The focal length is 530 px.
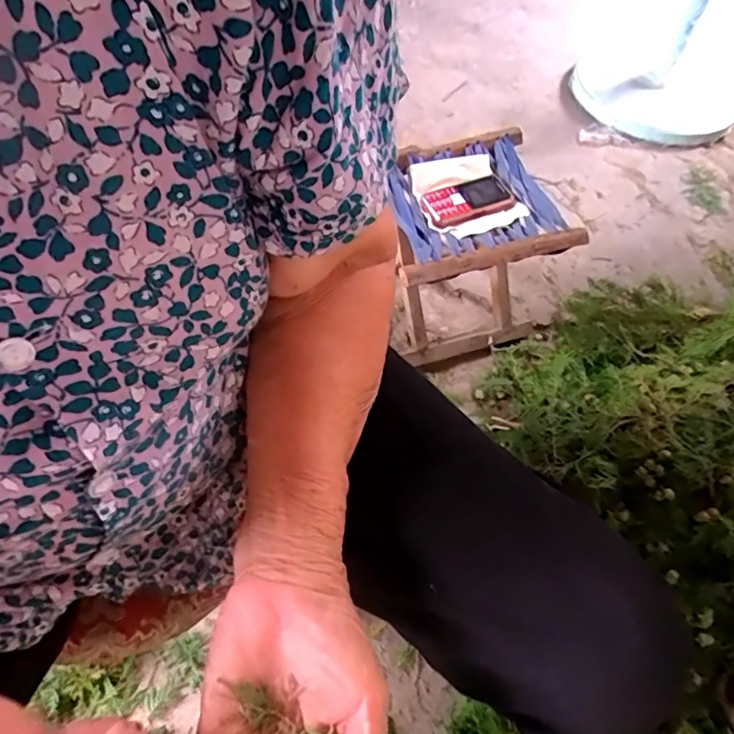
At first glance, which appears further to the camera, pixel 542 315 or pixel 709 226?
pixel 709 226

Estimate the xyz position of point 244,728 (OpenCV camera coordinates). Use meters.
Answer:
(-0.056, 0.166, 0.242)

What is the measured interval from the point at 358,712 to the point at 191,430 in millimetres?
156

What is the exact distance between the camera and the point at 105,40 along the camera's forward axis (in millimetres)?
160

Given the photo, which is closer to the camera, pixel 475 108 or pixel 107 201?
pixel 107 201

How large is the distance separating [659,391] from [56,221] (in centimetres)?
68.4

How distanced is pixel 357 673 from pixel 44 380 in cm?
18.4

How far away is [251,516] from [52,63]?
212mm

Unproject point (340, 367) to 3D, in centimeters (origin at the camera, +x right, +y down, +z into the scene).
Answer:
(-1.5, 0.0, 29.0)

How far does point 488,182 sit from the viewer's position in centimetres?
73.6

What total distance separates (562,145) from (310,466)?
1114 mm

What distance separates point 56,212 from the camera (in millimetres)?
184

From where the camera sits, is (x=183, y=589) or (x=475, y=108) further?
(x=475, y=108)

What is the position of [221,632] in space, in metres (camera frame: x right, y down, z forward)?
(-0.070, 0.128, 0.254)

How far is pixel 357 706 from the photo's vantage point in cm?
23.2

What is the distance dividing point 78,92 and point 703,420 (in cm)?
67.9

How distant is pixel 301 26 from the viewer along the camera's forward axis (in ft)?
0.60

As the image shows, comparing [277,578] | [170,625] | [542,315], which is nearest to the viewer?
[277,578]

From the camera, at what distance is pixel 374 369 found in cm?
30.9

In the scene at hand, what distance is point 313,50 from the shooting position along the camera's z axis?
0.612 ft

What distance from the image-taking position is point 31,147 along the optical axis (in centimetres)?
17.0

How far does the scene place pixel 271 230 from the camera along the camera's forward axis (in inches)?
9.63

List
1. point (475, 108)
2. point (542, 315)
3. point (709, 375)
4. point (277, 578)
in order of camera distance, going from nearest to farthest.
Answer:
point (277, 578) < point (709, 375) < point (542, 315) < point (475, 108)
